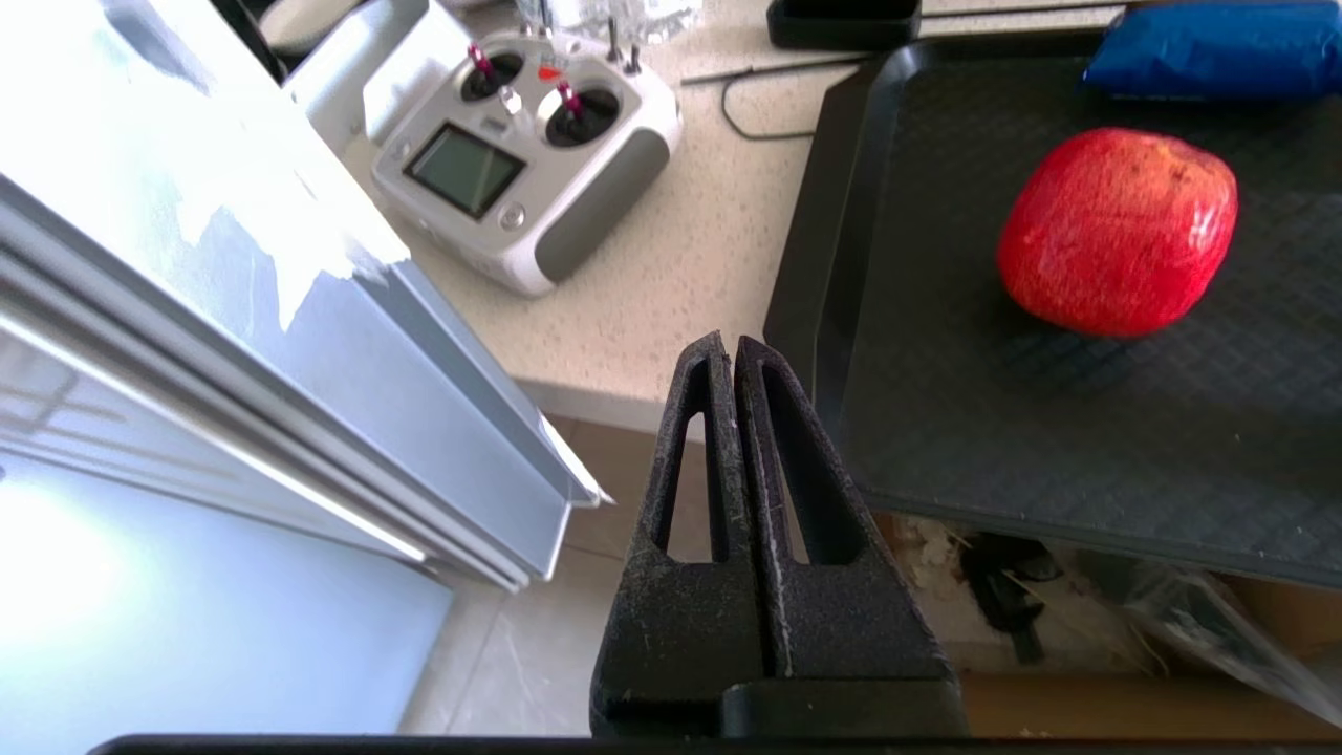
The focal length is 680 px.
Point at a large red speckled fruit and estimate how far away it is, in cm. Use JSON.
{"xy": [1116, 234], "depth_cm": 25.5}
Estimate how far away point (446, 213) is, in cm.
42.5
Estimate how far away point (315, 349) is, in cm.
23.3
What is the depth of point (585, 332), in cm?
40.2
